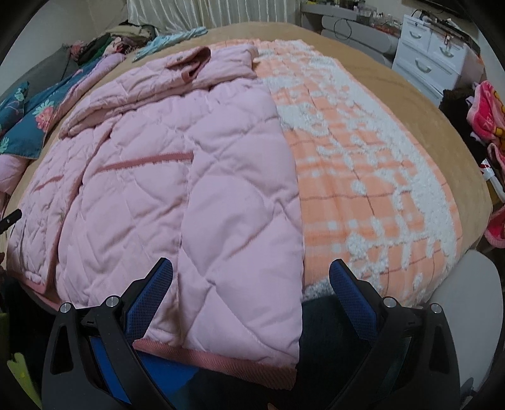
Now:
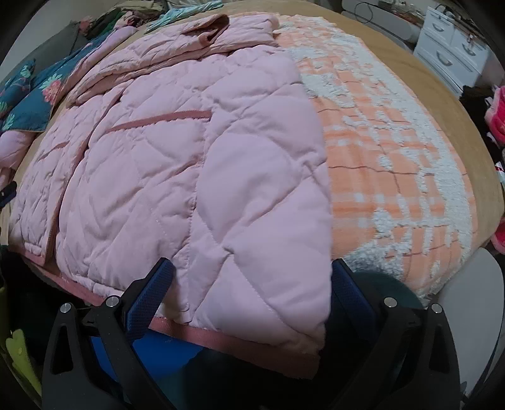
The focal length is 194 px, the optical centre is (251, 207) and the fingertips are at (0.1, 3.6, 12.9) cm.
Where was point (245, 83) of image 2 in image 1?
[223, 123]
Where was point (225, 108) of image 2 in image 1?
[205, 150]
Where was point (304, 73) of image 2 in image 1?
[280, 104]
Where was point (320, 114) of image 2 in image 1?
[294, 148]
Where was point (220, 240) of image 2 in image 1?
[204, 273]
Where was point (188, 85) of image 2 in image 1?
[172, 125]
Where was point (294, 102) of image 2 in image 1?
[267, 140]
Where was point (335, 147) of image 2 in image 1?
[309, 179]
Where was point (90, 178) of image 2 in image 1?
[86, 215]
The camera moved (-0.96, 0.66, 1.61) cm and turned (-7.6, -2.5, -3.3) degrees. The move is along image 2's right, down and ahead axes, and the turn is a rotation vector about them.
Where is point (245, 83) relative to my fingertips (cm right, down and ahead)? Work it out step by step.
In image 1: (223, 123)
Lens distortion: too large to triangulate
Depth by eye ≈ 16.5 cm
Right of the camera ≈ -0.6 cm
Down from the camera ≈ -12.4 cm
From the fingertips = (right, down, depth) - fingertips = (-0.6, -12.4, 16.5) - (0.1, 3.6, 12.9) = (-0.7, -16.0, 3.6) cm
Between the fingers? no
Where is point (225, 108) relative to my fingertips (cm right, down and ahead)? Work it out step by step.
In image 1: (205, 150)
Lens distortion: too large to triangulate
Depth by eye ≈ 15.2 cm
Right of the camera ≈ -2.2 cm
Down from the camera ≈ -8.6 cm
From the fingertips = (right, down, depth) - fingertips = (-2.2, -8.6, 15.2) - (0.1, 3.6, 12.9) = (-2.3, -12.2, 2.3) cm
Between the fingers? no
